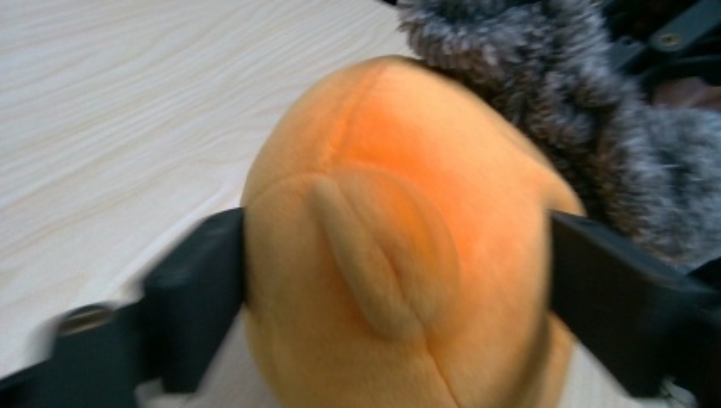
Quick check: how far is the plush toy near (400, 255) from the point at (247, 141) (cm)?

17.7 centimetres

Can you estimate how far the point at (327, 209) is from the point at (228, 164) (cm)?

15.2 centimetres

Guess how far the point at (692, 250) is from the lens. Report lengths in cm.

9.6 centimetres

